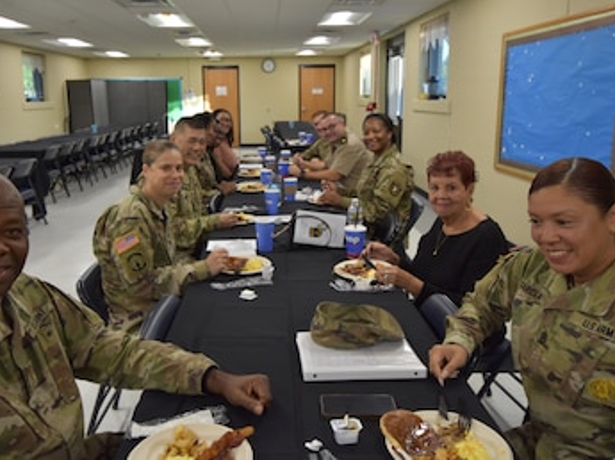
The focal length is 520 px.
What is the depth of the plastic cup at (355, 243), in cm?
228.3
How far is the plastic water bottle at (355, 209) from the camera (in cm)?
265.9
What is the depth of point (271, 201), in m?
3.23
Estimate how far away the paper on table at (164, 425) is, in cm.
114.6
